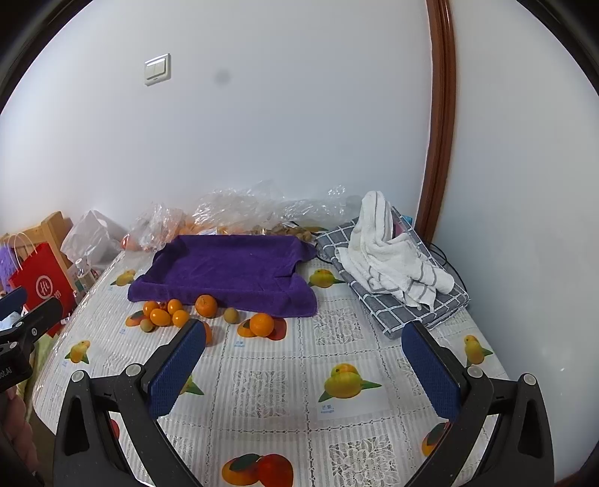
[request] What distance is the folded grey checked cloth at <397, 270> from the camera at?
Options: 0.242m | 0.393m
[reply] 0.393m
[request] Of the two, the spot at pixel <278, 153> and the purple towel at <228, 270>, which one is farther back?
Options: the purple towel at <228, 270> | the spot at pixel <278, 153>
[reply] the spot at pixel <278, 153>
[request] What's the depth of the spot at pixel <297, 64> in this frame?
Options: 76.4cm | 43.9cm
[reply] 43.9cm
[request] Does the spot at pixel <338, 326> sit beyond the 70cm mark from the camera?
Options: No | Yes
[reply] No
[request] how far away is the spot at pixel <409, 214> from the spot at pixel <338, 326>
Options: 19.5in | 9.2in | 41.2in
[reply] 19.5in
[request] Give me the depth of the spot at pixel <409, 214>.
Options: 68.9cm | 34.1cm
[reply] 68.9cm
